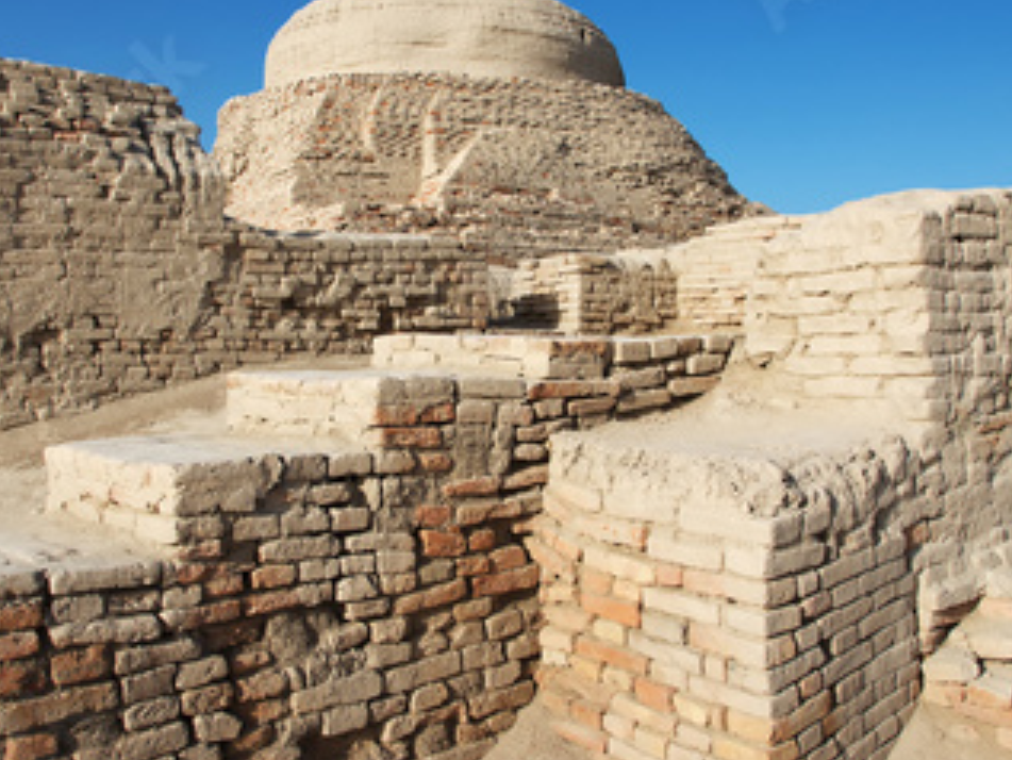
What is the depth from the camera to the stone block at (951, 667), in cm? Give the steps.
Opposite edges: (921, 666), (981, 669)
Actual size parallel to the image plane ≈ 23.7 cm
Size in pixels = sqrt((981 - 921)^2 + (669 - 666)^2) = 60 px
Focal length ≈ 970 px
Distance from the camera = focal length * actual size / size in pixels = 970 * 23.7 / 60 = 383.1 cm
